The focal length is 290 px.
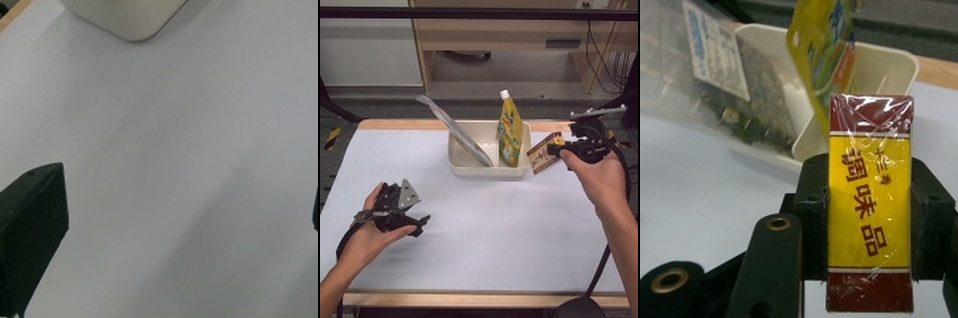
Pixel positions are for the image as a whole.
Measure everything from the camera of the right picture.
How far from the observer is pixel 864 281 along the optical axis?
0.277ft

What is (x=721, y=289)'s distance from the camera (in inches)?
2.65

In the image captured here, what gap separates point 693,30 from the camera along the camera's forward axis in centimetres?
27.4

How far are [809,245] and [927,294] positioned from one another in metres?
0.23

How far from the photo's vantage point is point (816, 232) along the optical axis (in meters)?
0.08

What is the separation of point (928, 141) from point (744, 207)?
0.23m

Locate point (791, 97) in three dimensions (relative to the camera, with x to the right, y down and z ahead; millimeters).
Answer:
(-9, -87, 411)

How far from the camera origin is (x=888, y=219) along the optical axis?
0.08m

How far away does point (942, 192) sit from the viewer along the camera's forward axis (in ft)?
0.25

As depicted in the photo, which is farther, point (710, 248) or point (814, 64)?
point (710, 248)

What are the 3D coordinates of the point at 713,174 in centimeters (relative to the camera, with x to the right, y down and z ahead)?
(-10.7, 1.9, 38.2)

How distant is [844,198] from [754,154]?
10.52 inches

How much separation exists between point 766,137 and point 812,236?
0.22 m

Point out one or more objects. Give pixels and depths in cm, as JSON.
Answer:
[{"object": "yellow-and-red packet", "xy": [871, 202], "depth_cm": 8.5}]

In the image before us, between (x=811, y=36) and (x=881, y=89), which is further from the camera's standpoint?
(x=881, y=89)

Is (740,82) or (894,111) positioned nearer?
(894,111)

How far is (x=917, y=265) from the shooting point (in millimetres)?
76

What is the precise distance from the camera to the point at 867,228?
85mm
